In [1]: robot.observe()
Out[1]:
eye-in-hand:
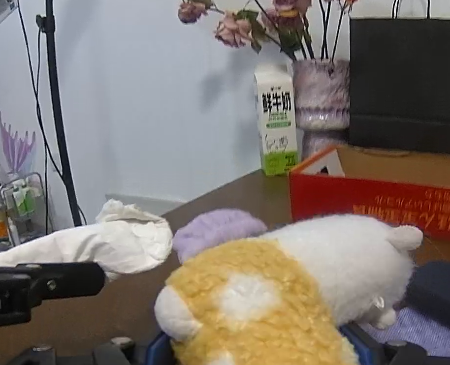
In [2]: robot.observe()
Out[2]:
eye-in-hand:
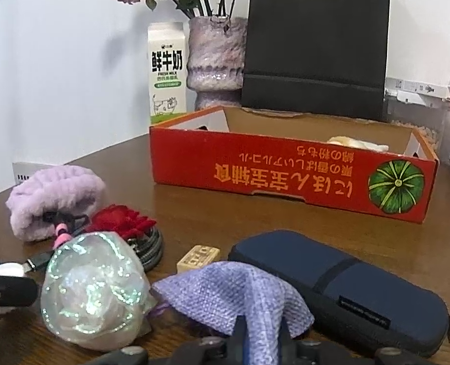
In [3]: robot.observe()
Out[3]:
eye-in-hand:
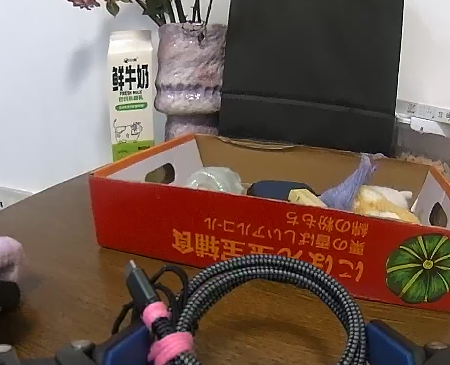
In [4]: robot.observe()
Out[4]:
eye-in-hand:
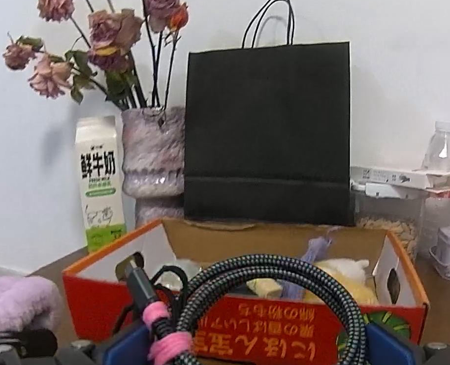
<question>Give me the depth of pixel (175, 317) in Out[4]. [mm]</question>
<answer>136</answer>
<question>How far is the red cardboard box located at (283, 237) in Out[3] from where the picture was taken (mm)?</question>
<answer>268</answer>
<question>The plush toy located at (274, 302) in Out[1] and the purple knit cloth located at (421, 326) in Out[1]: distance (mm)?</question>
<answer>209</answer>
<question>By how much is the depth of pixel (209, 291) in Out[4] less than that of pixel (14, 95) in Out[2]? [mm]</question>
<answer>1015</answer>
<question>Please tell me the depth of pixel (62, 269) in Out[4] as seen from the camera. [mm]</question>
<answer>547</answer>
